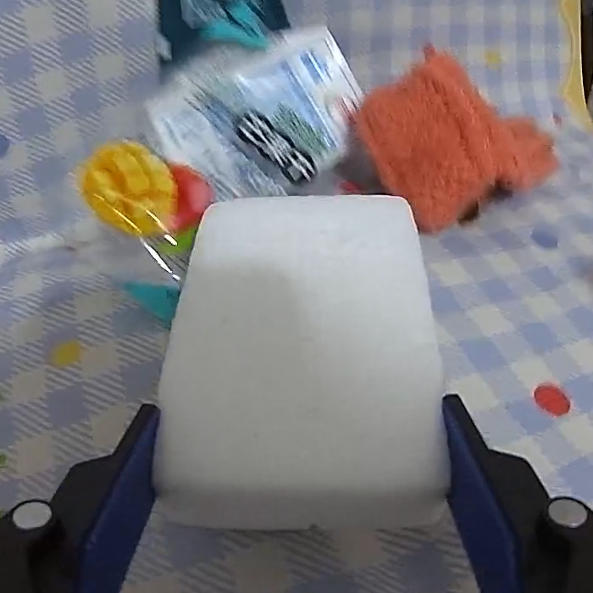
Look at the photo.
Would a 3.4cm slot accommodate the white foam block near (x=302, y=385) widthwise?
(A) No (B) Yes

A

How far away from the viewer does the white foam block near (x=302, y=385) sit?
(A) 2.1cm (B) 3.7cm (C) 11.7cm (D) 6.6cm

C

